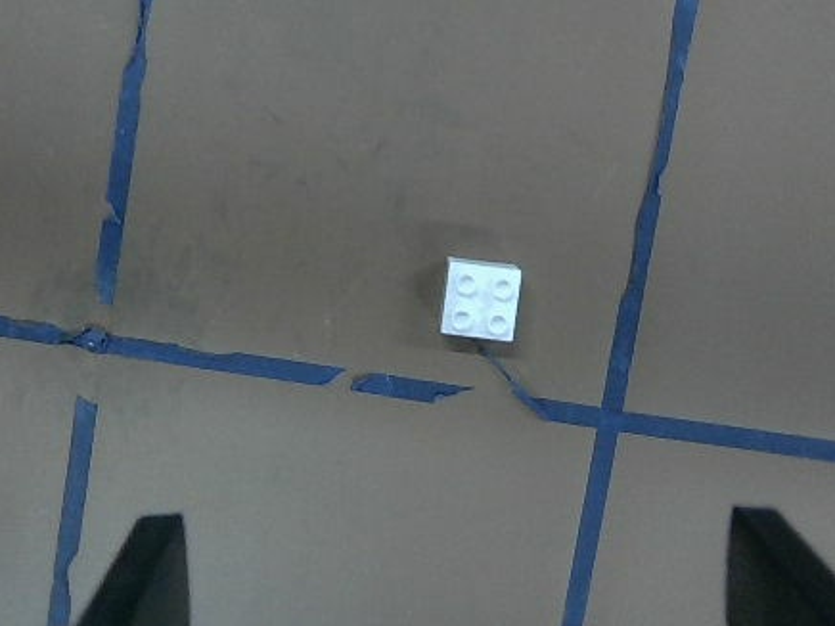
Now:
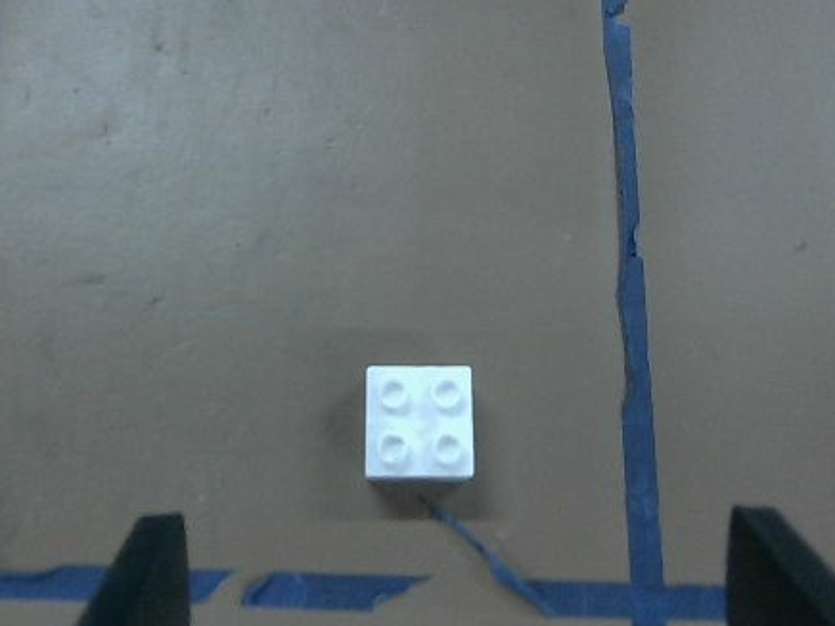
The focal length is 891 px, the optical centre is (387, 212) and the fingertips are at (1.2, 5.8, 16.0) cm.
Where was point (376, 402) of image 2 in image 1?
[453, 287]
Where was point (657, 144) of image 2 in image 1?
[696, 107]
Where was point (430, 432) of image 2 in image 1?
[487, 310]
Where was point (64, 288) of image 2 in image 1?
[233, 166]
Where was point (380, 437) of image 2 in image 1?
[453, 311]
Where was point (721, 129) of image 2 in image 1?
[750, 99]
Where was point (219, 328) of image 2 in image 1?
[345, 209]
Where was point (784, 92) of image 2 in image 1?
[810, 74]
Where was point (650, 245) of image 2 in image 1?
[669, 187]
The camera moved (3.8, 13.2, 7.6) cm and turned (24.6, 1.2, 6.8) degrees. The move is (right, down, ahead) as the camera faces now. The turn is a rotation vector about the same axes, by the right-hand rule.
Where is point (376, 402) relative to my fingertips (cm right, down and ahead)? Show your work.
In image 1: (453, 287)
Lens distortion: small
Corrected for the turn = (453, 287) rotated by (-24.6, -1.2, -6.8) degrees = (477, 704)
Disparity in y = 704 - 402 = 302 px
Pixels from centre = 704 - 212 = 492 px
Depth = (focal length * move down - pixels from centre * move ahead) / disparity = (891 * 13.2 - 492 * 7.6) / 302 = (11761.2 - 3739.2) / 302 = 8022 / 302 = 26.6 cm
Right of the camera = (x - centre x) * depth / focal length = (376 - 387) * 26.6 / 891 = -0.3 cm
Down from the camera = (y - centre y) * depth / focal length = (402 - 212) * 26.6 / 891 = 5.7 cm
From the fingertips = (right, down, depth) - fingertips = (-0.3, 5.7, 26.6) - (1.2, 5.8, 16.0) = (-1.5, -0.1, 10.6) cm
Between the fingers? no
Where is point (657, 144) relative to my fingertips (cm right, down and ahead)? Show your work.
In image 1: (696, 107)
Lens distortion: small
Corrected for the turn = (696, 107) rotated by (-24.6, -1.2, -6.8) degrees = (694, 461)
Disparity in y = 461 - 144 = 317 px
Pixels from centre = 461 - 212 = 249 px
Depth = (focal length * move down - pixels from centre * move ahead) / disparity = (891 * 13.2 - 249 * 7.6) / 317 = (11761.2 - 1892.4) / 317 = 9868.8 / 317 = 31.1 cm
Right of the camera = (x - centre x) * depth / focal length = (657 - 387) * 31.1 / 891 = 9.4 cm
Down from the camera = (y - centre y) * depth / focal length = (144 - 212) * 31.1 / 891 = -2.4 cm
From the fingertips = (right, down, depth) - fingertips = (9.4, -2.4, 31.1) - (1.2, 5.8, 16.0) = (8.2, -8.2, 15.1) cm
Between the fingers? no
